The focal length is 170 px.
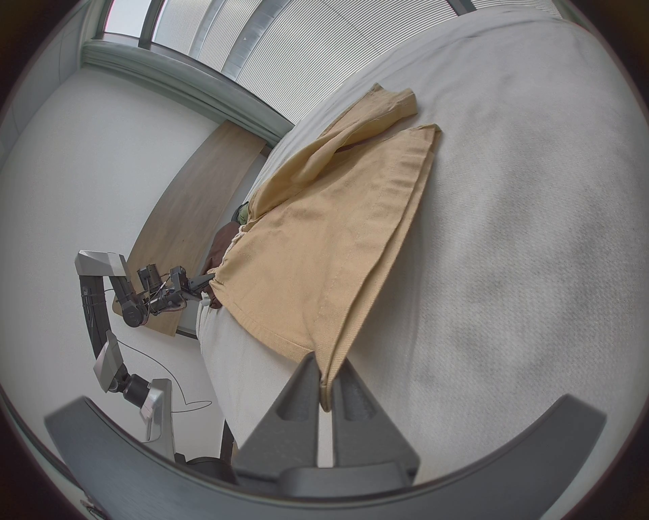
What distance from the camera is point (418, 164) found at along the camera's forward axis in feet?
0.375

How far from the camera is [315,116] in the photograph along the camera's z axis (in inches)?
25.55

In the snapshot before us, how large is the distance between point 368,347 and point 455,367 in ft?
0.183

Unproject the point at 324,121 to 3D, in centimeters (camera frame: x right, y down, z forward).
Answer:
(0.0, -43.9, 46.5)

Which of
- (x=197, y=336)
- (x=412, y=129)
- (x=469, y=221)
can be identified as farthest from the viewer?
(x=197, y=336)

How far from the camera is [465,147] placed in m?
0.100

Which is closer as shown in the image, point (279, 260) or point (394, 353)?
point (394, 353)

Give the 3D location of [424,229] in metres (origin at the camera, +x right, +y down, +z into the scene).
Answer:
(0.070, -0.022, 0.111)

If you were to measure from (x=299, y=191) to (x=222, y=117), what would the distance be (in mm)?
1430

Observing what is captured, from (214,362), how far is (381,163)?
20.39 inches

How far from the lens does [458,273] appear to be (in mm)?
84

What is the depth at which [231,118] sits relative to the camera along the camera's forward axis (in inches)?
39.72

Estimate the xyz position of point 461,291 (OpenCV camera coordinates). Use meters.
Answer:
(0.075, 0.017, 0.080)

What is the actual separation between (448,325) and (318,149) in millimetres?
259

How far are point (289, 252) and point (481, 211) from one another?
0.200 m

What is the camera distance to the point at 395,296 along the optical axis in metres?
0.110

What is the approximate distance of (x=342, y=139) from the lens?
0.190 m

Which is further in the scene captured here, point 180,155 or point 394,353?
point 180,155

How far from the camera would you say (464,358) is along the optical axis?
6.5 centimetres

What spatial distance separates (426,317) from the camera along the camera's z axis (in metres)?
0.090

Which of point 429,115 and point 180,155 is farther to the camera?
point 180,155

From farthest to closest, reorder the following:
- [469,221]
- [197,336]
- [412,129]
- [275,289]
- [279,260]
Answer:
1. [197,336]
2. [279,260]
3. [275,289]
4. [412,129]
5. [469,221]

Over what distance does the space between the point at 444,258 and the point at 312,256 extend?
0.124 meters
